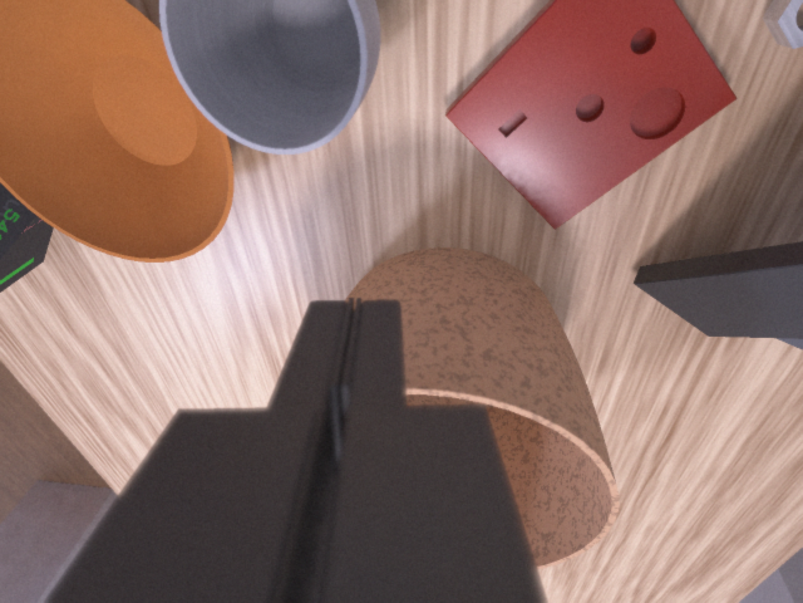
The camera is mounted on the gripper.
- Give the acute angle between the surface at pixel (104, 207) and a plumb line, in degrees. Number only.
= 41
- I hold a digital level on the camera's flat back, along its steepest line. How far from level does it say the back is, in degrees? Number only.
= 39
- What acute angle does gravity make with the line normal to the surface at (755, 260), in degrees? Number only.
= 90
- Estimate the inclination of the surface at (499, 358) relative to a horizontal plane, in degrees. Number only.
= 88
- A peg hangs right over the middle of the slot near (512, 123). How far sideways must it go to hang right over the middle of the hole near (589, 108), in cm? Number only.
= 3
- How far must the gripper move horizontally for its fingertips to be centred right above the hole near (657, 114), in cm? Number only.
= 9
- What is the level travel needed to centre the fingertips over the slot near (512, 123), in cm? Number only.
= 4
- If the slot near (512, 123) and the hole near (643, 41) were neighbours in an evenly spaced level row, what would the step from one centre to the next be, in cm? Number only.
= 5
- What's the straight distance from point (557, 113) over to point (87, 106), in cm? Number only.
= 20
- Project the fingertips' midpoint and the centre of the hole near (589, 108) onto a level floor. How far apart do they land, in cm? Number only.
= 7
